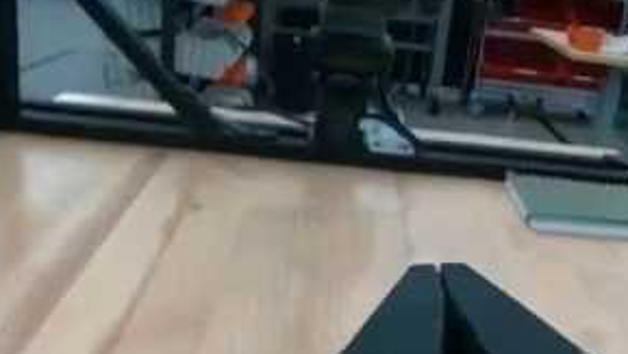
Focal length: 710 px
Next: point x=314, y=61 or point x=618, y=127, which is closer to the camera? Point x=314, y=61
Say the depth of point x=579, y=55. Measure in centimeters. 234.3 cm
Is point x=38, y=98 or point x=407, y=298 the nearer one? Point x=407, y=298
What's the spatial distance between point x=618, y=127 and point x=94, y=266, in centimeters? 300.5 cm
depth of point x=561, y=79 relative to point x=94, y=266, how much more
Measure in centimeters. 378.4 cm
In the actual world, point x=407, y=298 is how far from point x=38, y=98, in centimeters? 80.1 cm
